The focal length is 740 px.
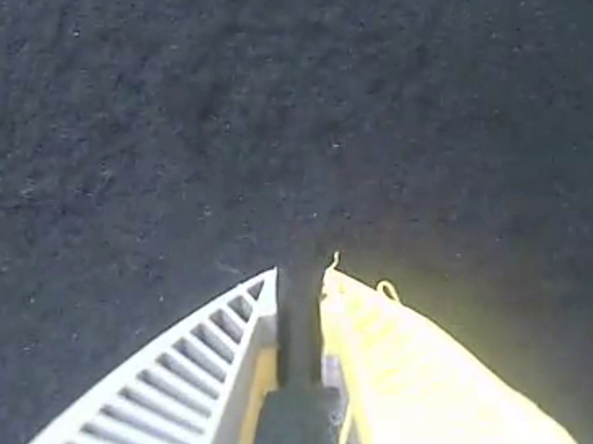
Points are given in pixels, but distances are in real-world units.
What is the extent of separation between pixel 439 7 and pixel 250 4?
0.07 meters

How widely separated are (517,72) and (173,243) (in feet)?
0.41

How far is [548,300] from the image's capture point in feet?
0.68

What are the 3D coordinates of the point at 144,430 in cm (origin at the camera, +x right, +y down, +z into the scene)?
(-1.9, 2.6, 9.9)

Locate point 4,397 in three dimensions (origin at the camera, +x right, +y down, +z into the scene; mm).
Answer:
(-73, 44, 199)

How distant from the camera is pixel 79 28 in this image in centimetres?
25.4

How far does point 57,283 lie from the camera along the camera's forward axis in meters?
0.21

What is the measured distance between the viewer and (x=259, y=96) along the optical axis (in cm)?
24.0

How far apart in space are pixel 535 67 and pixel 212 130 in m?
0.11

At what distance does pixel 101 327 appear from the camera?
206 millimetres

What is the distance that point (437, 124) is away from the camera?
23.4cm

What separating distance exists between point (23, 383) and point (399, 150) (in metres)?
0.12

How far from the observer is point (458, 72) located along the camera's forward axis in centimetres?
24.3

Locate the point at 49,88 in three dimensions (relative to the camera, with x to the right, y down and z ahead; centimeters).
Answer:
(-7.9, -4.3, 24.3)

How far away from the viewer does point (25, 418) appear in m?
0.20

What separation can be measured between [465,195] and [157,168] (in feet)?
0.31

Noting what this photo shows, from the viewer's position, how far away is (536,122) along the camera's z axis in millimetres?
233

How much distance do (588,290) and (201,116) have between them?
128 millimetres
